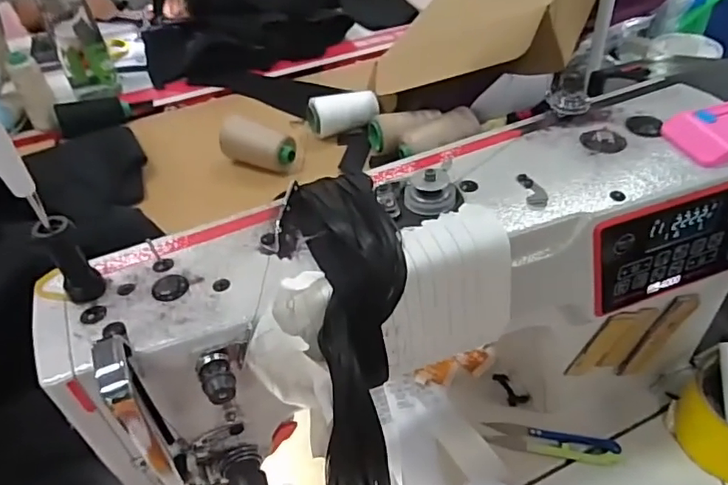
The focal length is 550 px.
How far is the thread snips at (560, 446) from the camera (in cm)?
43.4
